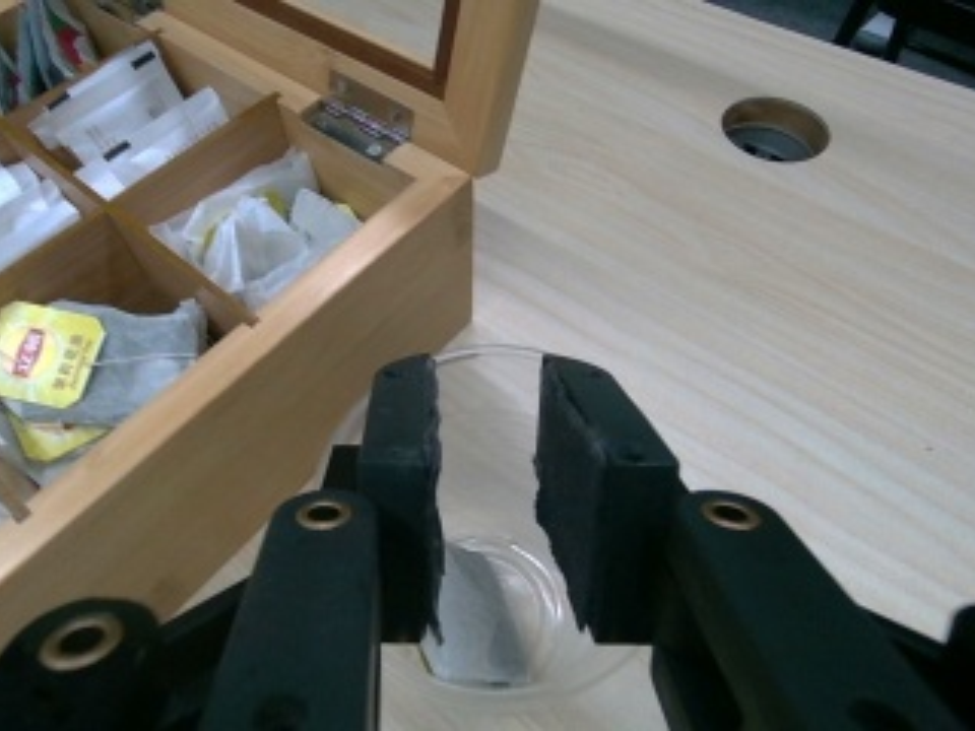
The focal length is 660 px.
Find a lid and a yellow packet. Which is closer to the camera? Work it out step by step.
Lid: pixel (342, 44), depth ≈ 21.7 cm
Yellow packet: pixel (41, 348), depth ≈ 18.9 cm
Comparison: 18.9 < 21.7
Closer to the camera: yellow packet
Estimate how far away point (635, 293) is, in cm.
26.8
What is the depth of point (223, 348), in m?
0.170
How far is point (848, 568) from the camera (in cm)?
20.2
